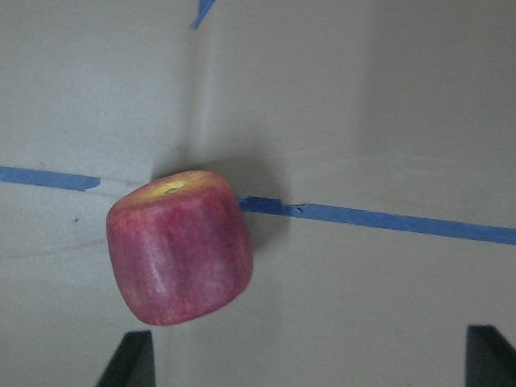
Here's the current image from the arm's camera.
Input: open gripper how much for the red apple? (Unit: metres) Number only.
Output: 0.070
Input: Let me know the depth of the red apple. (Unit: metres) Number only.
Output: 0.250
